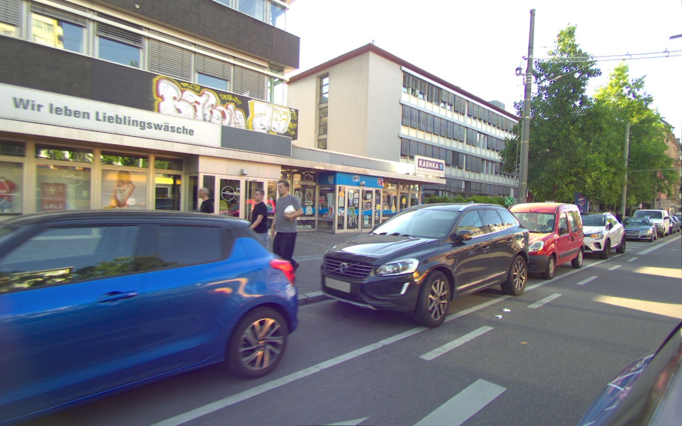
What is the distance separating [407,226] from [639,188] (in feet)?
161

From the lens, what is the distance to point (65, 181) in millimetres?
10532

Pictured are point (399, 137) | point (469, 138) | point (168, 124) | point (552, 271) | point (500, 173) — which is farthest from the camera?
point (500, 173)

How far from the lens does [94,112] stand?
32.4ft

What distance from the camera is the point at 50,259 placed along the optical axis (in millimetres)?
3332

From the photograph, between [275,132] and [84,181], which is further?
[275,132]

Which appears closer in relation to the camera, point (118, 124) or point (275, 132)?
point (118, 124)

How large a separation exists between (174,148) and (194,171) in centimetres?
207

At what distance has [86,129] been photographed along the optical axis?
9.52 m

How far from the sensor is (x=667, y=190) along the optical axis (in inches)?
2108

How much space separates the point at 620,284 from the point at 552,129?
21713mm

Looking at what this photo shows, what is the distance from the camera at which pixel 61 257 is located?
11.1 feet

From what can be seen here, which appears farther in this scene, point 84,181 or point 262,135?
point 262,135

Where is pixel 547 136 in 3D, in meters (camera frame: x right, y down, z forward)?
(14.93, -4.92, 24.88)

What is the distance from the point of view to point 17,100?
28.8 ft

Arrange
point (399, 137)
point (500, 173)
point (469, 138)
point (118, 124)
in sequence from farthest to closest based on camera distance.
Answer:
1. point (500, 173)
2. point (469, 138)
3. point (399, 137)
4. point (118, 124)

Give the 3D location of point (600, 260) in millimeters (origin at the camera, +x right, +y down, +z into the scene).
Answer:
(8225, 1558, 11004)

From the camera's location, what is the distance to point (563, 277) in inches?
318

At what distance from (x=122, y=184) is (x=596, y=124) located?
97.1 feet

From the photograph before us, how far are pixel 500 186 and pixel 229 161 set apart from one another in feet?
158

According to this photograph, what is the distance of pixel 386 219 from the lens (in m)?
6.37

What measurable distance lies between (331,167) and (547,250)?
30.6 feet

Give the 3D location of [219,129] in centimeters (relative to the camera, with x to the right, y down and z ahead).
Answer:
(-407, -266, 1223)
